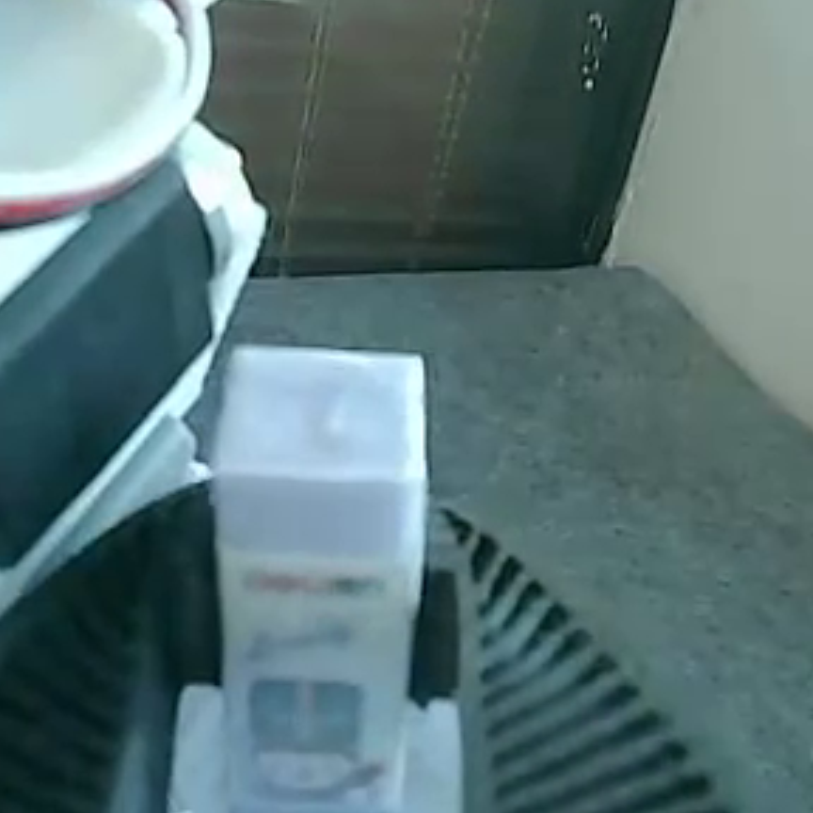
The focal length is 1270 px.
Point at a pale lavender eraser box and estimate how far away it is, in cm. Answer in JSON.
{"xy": [314, 503], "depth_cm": 10.8}
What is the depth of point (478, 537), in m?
0.120
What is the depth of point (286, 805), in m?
0.127
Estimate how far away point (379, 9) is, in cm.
64.6
